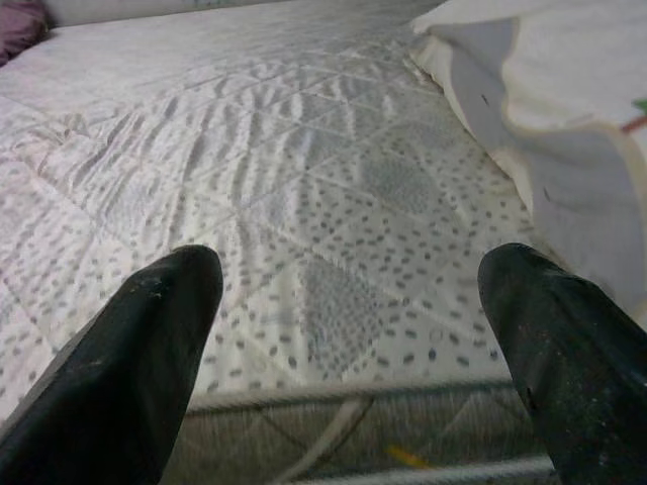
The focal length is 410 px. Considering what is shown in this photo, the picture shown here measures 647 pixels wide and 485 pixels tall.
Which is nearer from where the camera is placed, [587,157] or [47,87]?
[587,157]

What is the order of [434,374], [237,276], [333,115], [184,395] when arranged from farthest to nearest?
[333,115] → [237,276] → [434,374] → [184,395]

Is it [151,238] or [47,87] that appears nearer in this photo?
[151,238]

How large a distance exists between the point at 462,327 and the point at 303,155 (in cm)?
28.9

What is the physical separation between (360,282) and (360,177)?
156mm

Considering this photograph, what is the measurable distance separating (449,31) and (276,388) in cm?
46.0

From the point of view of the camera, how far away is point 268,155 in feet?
1.630

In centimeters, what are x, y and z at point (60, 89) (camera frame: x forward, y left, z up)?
(78.7, 50.8, 29.4)

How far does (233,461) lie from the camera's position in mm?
261

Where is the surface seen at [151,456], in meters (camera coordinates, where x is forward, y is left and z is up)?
(0.068, 0.029, -0.035)

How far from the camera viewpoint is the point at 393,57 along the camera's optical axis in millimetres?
739

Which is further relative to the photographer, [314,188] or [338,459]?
[314,188]

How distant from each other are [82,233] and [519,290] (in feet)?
1.417

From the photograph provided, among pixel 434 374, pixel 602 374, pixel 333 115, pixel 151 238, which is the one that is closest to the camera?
pixel 602 374

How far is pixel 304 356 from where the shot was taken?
0.276 m

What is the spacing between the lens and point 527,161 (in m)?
0.350

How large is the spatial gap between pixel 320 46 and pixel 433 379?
2.464 ft

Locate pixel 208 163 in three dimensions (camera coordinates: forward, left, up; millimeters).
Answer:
(495, 140, 96)

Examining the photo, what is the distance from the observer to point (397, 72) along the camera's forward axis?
26.78 inches

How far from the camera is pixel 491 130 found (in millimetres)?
420

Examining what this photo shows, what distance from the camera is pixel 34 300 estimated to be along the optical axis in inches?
13.57

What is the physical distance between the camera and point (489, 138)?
0.431m

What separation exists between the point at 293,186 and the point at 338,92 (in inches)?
10.59
